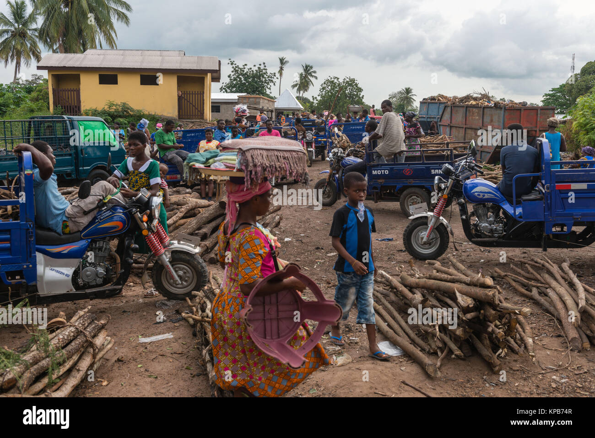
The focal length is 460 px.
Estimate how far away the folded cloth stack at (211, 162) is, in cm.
273.2
